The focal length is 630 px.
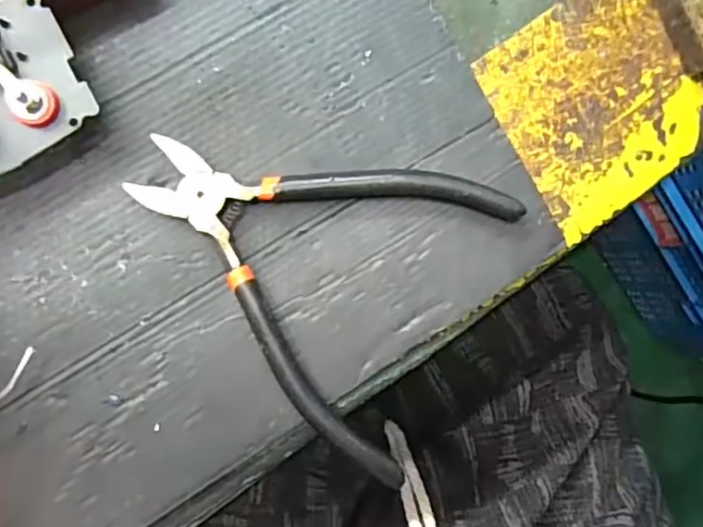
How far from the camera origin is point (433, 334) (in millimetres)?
261

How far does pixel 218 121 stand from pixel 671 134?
0.651 ft

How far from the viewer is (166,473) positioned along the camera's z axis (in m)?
0.25

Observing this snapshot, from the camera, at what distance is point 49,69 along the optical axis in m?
0.23

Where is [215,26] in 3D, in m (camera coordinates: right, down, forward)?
(-0.055, -0.096, 0.258)

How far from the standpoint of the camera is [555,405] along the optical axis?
39.3cm

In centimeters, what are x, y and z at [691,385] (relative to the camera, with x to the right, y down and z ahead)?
(61.0, 21.9, 108.9)

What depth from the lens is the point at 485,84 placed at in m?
0.27

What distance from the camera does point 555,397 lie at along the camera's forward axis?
0.40 meters

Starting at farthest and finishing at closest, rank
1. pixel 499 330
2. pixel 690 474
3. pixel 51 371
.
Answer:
pixel 690 474
pixel 499 330
pixel 51 371

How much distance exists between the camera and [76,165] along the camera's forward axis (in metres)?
0.25

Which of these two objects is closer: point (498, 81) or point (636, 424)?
point (498, 81)

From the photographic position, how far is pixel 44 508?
0.805 feet

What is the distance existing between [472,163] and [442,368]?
183mm

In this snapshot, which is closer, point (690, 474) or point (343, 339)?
point (343, 339)

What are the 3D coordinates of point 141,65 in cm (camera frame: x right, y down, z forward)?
(-8.3, -7.9, 25.5)

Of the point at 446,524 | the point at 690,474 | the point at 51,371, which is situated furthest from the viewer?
the point at 690,474

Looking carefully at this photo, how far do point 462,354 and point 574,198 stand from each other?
0.550 feet

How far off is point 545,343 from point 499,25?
220 mm

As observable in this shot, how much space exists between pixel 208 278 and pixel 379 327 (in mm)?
72

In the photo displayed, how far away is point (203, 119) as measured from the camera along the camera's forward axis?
255 millimetres

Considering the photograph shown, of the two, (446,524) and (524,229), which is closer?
(524,229)

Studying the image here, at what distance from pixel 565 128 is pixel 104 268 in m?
0.20
